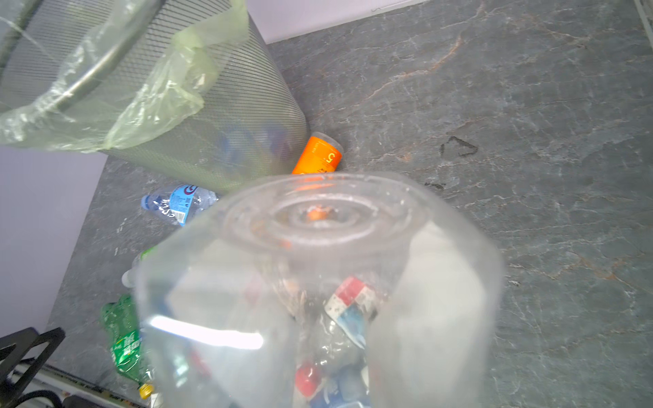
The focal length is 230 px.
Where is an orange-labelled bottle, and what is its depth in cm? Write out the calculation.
Pixel: (320, 156)
Edges: (303, 151), (335, 168)
Apparent size = √((335 − 303)² + (168 − 151)²) = 36 px
True size ≈ 5.5 cm
Depth = focal length × true size / apparent size = 230 × 5.5 / 36 = 35.1 cm
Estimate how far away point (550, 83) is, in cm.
32.5
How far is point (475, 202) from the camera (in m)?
0.31
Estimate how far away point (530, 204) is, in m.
0.29
